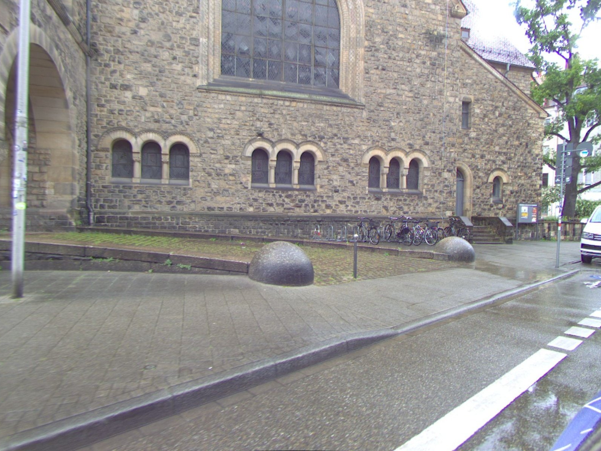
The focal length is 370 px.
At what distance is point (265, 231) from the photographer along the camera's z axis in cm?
1536

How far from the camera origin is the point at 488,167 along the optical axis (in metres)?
19.8

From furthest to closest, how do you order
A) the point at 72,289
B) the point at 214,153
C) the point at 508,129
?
the point at 508,129 → the point at 214,153 → the point at 72,289

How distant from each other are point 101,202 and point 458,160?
52.1 feet

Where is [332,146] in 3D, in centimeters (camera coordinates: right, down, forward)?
(139, -332, 1616)

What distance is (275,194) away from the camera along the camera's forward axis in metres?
15.5

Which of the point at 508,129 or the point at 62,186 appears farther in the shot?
the point at 508,129

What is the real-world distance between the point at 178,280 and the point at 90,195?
887 centimetres

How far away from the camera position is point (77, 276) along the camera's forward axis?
6.67 m

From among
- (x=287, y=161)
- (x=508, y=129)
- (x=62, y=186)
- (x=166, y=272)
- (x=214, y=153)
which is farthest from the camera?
(x=508, y=129)

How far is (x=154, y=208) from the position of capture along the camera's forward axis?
46.7 ft

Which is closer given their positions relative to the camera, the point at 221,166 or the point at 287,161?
the point at 221,166

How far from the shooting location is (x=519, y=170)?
20331mm

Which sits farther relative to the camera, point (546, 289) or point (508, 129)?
point (508, 129)

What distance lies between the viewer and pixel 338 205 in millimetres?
16343

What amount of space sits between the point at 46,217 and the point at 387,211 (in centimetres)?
1311

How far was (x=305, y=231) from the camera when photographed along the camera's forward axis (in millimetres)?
15815

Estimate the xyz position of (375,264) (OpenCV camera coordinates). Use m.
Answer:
(2.00, 0.99, 10.03)

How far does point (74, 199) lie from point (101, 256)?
631cm

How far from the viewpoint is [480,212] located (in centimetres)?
1975

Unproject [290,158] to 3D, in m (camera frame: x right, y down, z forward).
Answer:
(-0.44, -2.81, 16.08)

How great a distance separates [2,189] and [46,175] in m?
1.29

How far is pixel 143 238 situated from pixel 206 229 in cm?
309
